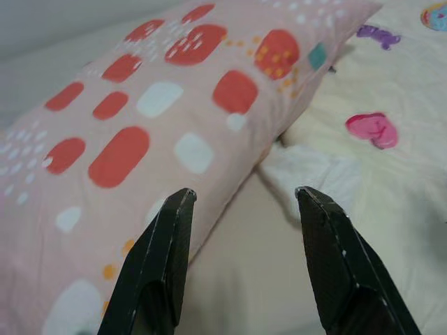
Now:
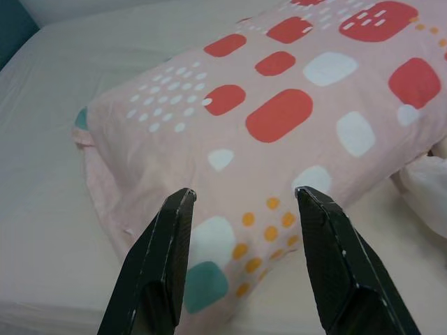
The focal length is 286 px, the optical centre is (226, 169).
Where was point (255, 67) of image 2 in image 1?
[93, 113]
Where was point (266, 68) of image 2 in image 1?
[103, 111]
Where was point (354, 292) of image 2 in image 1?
on the gripper
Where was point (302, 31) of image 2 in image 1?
[133, 67]
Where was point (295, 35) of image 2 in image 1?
[127, 72]
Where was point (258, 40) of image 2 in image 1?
[95, 85]
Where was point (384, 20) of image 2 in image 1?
[201, 43]
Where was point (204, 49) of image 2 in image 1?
[46, 104]
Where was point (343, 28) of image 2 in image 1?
[168, 57]
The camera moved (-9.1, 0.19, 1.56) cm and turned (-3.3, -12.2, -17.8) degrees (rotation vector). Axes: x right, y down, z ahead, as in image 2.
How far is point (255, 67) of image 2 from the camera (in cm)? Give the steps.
Match in image 1: (93, 113)
Lens distortion: small
With the camera's turn undone = (93, 113) rotated by (3.3, 12.2, 17.8) degrees = (183, 73)
Disparity in x = 183 − 255 = -72 px
Pixels from centre = 183 − 226 = -43 px
Depth = (focal length × move right − pixels from centre × move ahead) ÷ disparity = (286 × (-9.1) − (-43) × 1.56) ÷ (-72) = (-2602.6 − (-67.08)) ÷ (-72) = -2535.52 ÷ (-72) = 35.2 cm
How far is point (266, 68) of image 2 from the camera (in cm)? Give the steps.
Match in image 1: (103, 111)
Lens distortion: small
With the camera's turn undone = (103, 111) rotated by (3.3, 12.2, 17.8) degrees = (192, 73)
Disparity in x = 192 − 266 = -74 px
Pixels from centre = 192 − 226 = -34 px
Depth = (focal length × move right − pixels from centre × move ahead) ÷ disparity = (286 × (-9.1) − (-34) × 1.56) ÷ (-74) = (-2602.6 − (-53.04)) ÷ (-74) = -2549.56 ÷ (-74) = 34.5 cm
